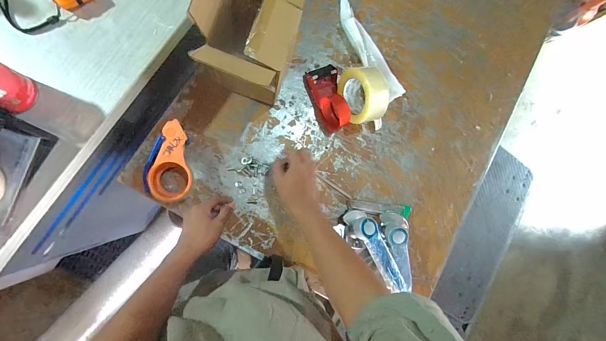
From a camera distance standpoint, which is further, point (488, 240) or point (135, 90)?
point (488, 240)

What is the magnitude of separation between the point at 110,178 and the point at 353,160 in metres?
0.565

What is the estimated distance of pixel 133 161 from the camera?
0.577 m

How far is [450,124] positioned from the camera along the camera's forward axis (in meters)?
0.716

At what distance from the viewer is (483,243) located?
1331 millimetres

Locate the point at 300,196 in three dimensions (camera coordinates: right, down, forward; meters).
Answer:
(-0.005, 0.051, 0.520)

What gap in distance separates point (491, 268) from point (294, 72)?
1357mm

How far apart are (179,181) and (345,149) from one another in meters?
0.386

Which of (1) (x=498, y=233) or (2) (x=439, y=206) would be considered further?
(1) (x=498, y=233)

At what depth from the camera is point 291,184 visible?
0.534 m

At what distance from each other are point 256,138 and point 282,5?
0.885ft

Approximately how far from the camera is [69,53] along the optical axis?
47.4cm

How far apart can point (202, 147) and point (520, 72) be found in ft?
2.883

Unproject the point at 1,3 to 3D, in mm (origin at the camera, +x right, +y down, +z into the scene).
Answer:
(-508, -282, 458)

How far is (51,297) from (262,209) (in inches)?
48.63

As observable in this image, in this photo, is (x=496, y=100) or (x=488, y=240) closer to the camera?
(x=496, y=100)

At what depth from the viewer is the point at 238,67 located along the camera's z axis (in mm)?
429

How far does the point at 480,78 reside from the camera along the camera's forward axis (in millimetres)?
736

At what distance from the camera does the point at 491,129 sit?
735 mm

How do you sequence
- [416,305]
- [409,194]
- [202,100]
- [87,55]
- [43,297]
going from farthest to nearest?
[43,297], [409,194], [202,100], [87,55], [416,305]

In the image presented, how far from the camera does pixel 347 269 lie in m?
0.432

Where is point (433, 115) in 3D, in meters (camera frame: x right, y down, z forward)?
(0.341, -0.143, 0.710)

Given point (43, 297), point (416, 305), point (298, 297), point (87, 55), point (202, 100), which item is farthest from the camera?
point (43, 297)
